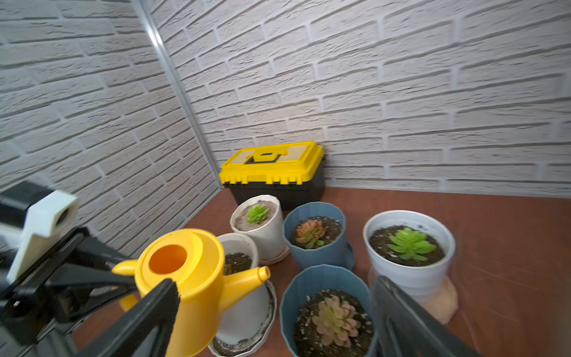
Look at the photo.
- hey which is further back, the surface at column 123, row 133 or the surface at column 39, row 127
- the surface at column 123, row 133
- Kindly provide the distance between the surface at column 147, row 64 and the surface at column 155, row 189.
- 0.472 metres
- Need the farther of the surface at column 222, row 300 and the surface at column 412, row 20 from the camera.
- the surface at column 412, row 20
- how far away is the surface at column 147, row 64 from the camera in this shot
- 0.809 metres
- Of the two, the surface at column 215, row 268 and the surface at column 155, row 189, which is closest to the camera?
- the surface at column 215, row 268
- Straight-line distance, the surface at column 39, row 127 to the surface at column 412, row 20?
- 1.026 metres
